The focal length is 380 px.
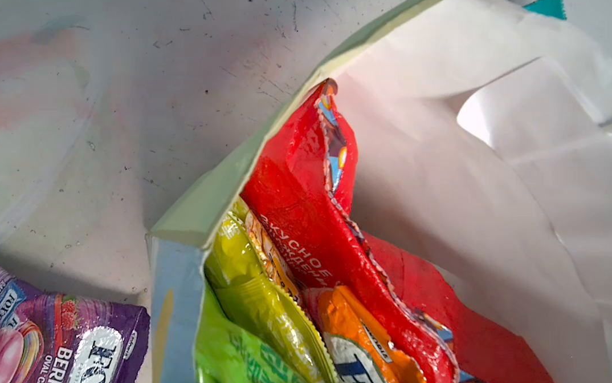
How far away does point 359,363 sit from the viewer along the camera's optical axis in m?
0.165

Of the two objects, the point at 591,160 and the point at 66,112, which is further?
the point at 66,112

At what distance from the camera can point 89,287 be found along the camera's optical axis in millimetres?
318

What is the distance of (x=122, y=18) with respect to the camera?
1.116 feet

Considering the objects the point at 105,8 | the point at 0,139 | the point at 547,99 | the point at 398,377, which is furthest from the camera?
the point at 105,8

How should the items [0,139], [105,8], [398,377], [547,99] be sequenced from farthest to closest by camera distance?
[105,8] → [0,139] → [398,377] → [547,99]

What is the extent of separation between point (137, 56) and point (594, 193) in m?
0.340

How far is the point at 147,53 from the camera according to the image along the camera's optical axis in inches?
13.58

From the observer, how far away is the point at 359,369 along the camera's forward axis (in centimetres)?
16.6

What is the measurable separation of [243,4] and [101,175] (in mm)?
208

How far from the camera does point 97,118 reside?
1.077 ft

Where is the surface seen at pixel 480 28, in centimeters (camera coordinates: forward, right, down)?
(13.0, 5.0, -4.6)

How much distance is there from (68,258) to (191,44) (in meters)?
0.221

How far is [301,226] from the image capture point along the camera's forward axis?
16.5 centimetres

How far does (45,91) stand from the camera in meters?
0.316

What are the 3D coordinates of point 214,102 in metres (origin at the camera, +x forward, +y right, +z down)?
(0.360, -0.091, -0.079)

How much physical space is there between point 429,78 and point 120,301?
0.304 metres

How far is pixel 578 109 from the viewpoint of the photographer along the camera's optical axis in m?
0.143

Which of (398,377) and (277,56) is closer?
(398,377)

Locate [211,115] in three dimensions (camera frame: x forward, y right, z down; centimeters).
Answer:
(35.8, -9.4, -6.7)

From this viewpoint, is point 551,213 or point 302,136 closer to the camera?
point 302,136

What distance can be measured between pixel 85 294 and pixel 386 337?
0.277 meters

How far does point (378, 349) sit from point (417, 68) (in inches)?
4.10
